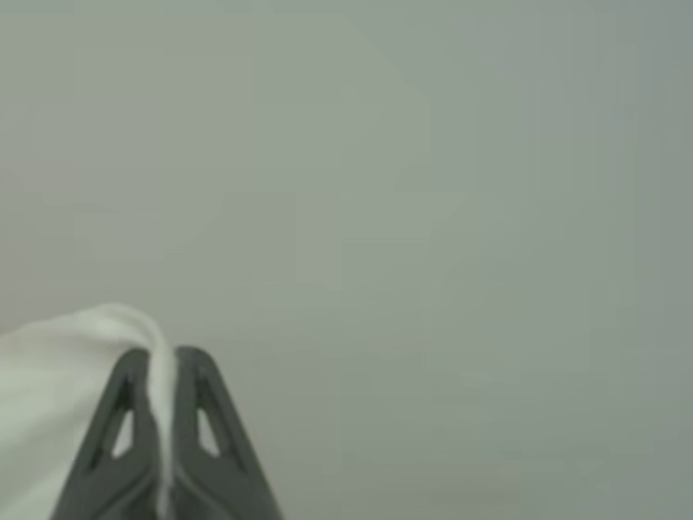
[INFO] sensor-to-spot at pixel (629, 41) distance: 0.267 metres
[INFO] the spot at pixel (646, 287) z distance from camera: 0.305 metres
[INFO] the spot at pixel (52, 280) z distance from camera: 0.265 metres
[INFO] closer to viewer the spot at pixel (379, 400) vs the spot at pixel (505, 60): The spot at pixel (505, 60)
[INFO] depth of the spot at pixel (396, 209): 0.277 metres
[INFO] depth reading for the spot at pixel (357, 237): 0.279 metres
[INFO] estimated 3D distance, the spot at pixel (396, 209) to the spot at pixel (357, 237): 0.018 metres
